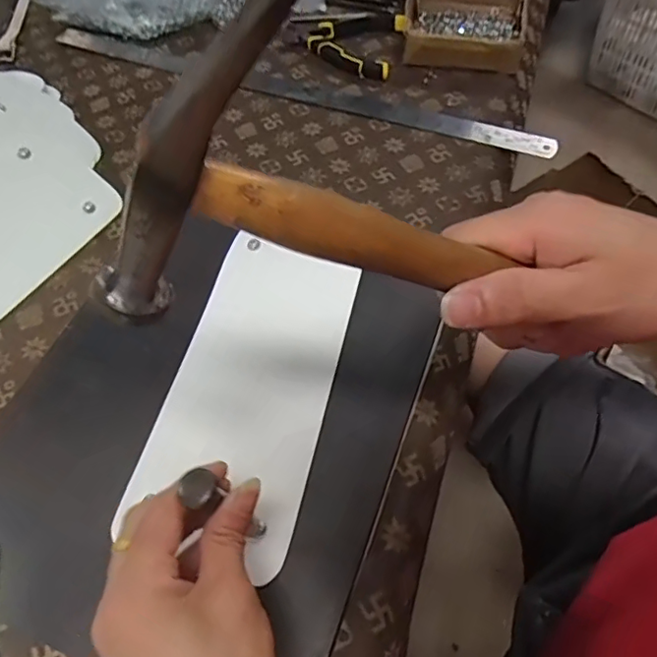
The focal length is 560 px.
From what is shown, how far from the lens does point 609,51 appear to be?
1.621 metres

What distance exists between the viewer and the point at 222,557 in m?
0.280

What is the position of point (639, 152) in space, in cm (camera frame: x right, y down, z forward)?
(83.6, -47.2, 150.2)

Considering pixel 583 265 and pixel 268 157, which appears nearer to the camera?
pixel 583 265

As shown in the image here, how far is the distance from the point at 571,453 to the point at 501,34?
1.597ft

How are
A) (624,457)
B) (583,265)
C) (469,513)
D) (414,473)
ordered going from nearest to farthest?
(583,265) < (414,473) < (624,457) < (469,513)

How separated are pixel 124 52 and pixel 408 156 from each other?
0.389 m

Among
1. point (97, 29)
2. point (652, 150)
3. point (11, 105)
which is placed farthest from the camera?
point (652, 150)

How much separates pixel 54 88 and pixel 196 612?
1.975 feet

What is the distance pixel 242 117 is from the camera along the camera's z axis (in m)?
0.609

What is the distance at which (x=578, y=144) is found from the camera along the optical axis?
1514 mm

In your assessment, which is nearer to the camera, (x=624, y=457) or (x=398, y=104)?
(x=624, y=457)

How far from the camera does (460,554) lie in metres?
1.059

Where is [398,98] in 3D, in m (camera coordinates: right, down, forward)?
(0.077, -0.252, 0.613)

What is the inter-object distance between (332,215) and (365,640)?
268 mm

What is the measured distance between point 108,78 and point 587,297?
63.0 cm

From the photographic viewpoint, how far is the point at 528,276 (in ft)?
0.771

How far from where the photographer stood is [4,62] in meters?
0.685

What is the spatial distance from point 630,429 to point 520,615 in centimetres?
18.9

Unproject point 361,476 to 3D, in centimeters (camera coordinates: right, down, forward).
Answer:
(2.3, 10.4, 39.2)

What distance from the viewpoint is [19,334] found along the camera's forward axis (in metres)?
0.476

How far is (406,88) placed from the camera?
620 millimetres

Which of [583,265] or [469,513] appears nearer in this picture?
[583,265]
